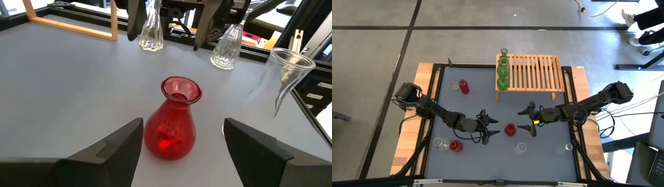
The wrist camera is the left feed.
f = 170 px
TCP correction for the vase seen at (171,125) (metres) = left: 0.01; down: 0.03
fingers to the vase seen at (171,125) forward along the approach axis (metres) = 0.06
